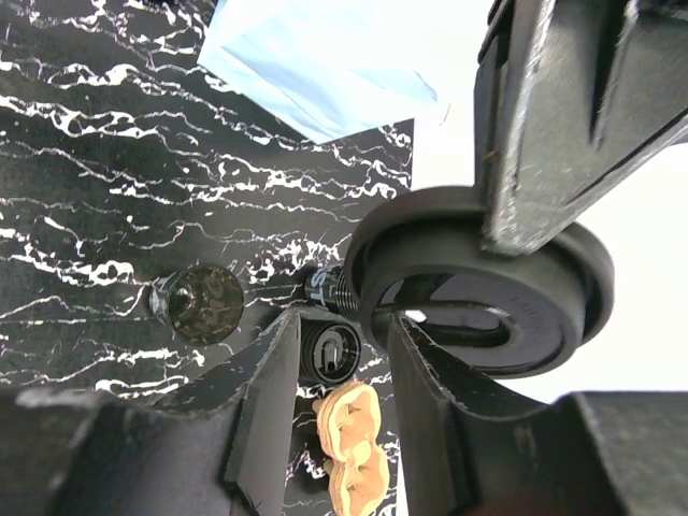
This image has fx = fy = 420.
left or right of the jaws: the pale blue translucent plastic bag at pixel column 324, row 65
Left.

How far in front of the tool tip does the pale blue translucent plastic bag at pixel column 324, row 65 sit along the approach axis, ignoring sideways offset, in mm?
371 mm.

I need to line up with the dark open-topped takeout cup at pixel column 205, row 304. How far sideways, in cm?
17.2 cm to the left.

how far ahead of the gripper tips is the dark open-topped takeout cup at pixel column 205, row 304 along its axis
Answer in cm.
21.3 cm.

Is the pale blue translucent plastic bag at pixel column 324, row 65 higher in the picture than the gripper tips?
Yes.

